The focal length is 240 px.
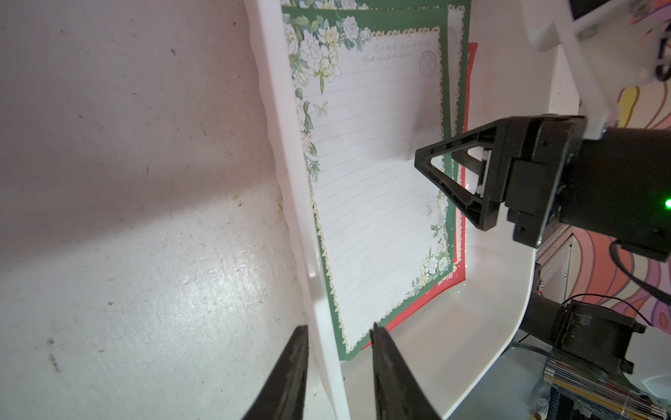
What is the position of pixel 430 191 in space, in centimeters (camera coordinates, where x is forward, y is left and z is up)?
(24.3, -9.7, 1.7)

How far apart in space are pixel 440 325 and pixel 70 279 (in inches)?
11.74

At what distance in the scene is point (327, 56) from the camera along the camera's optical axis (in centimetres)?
15.9

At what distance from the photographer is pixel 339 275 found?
0.198 metres

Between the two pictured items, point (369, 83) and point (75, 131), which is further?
point (369, 83)

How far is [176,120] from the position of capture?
0.419 ft

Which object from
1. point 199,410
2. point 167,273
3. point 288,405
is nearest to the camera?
point 288,405

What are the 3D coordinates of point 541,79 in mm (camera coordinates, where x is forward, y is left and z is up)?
(210, -184, 109)

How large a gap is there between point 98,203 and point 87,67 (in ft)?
0.189

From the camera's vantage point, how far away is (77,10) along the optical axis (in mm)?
103

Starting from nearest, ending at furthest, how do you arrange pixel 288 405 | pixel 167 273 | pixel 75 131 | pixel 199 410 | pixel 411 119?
pixel 288 405
pixel 75 131
pixel 167 273
pixel 199 410
pixel 411 119

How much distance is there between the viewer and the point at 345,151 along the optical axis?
0.179 meters

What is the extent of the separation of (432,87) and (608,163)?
0.134 m

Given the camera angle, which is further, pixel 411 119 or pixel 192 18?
pixel 411 119

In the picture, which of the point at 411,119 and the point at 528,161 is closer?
the point at 528,161

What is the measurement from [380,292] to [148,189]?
193mm

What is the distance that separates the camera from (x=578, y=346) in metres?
0.322

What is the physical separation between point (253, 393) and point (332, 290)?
90 millimetres

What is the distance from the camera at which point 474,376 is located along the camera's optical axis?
0.728 ft

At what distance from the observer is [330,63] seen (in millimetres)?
161

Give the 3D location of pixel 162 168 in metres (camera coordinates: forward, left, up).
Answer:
(0.129, 0.091, 0.021)

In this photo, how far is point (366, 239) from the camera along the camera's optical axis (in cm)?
20.8

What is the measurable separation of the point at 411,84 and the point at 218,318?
22.2cm
